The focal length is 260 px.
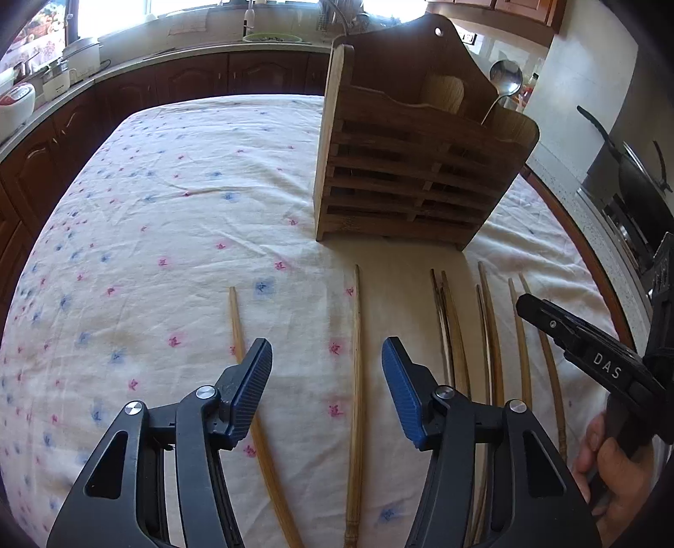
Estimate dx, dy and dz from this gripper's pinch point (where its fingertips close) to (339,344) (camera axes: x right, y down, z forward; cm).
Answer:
(0.9, 0.5, 2.0)

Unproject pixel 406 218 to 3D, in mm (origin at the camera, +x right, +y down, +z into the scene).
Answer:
(61, -44, 184)

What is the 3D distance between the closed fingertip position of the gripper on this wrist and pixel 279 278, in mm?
59

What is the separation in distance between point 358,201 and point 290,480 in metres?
0.172

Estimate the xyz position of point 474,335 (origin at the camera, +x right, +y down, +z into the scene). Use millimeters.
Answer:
(111, 44, 167)

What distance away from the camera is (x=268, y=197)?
0.702 feet

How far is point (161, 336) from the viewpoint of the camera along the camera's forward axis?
0.432ft

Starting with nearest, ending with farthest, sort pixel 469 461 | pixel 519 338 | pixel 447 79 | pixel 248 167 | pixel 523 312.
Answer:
1. pixel 469 461
2. pixel 447 79
3. pixel 523 312
4. pixel 519 338
5. pixel 248 167

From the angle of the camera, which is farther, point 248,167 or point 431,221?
point 248,167

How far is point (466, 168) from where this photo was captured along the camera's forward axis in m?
0.144

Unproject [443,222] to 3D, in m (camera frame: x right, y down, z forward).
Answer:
(0.095, -0.043, 0.190)

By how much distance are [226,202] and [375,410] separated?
191 millimetres

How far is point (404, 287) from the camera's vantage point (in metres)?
0.181

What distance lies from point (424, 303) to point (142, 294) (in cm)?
19.6

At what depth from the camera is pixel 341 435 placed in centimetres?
11.9

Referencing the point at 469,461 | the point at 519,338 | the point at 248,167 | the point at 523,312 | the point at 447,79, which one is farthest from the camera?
the point at 248,167

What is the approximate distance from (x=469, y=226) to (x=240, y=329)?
19.3cm

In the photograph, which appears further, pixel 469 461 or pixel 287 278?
pixel 287 278

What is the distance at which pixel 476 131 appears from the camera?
0.121m

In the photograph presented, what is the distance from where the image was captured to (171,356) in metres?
0.127

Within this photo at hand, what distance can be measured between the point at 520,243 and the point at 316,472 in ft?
1.022

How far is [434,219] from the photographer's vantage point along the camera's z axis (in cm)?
18.7

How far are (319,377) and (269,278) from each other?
0.072 meters

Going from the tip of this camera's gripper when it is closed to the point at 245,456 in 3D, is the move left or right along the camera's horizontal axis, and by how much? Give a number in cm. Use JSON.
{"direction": "left", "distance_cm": 4.0}

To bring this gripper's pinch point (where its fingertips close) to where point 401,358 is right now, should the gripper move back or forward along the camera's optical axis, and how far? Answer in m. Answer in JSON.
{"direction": "back", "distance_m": 0.033}

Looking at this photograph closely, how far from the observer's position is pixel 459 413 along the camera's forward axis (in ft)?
0.213

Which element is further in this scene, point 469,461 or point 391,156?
point 391,156
